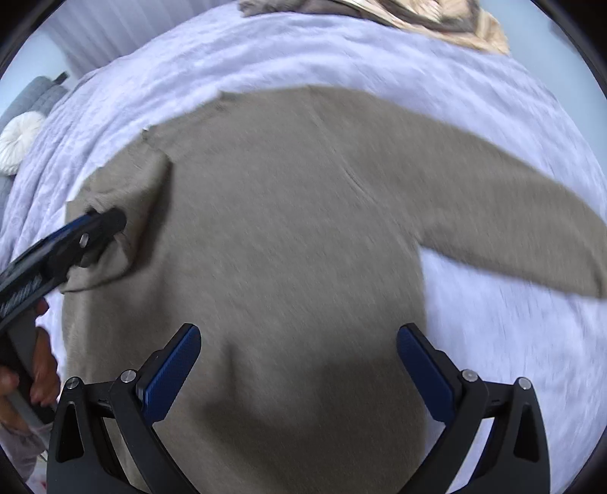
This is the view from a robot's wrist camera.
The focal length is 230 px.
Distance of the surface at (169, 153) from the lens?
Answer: 21.6 centimeters.
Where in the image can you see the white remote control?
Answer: No white remote control in view.
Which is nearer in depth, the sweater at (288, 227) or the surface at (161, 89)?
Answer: The sweater at (288, 227).
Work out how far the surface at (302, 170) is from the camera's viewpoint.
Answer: 18.6 centimeters.
